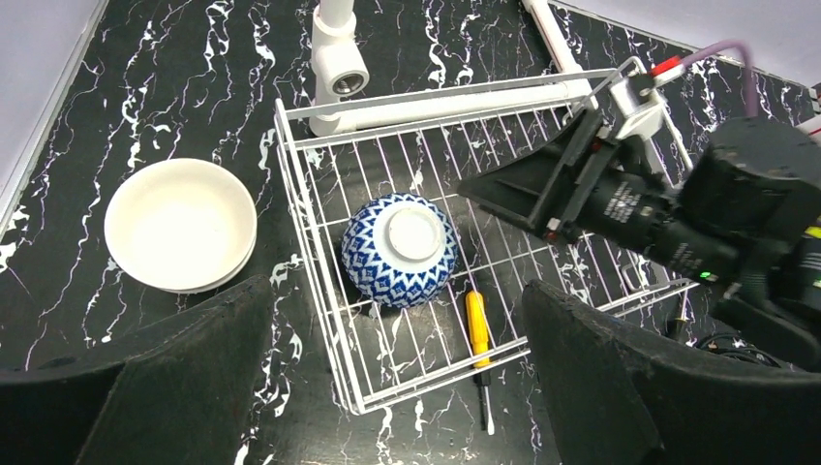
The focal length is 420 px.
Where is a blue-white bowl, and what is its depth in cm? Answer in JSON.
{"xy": [400, 252], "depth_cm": 36.3}
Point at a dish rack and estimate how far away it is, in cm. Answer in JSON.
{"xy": [400, 353], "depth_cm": 44.0}
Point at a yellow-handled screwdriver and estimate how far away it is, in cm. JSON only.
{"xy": [474, 300], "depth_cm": 46.2}
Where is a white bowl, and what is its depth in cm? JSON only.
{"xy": [180, 213], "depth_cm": 38.7}
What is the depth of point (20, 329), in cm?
36.3
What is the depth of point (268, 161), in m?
0.463
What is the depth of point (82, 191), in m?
0.407
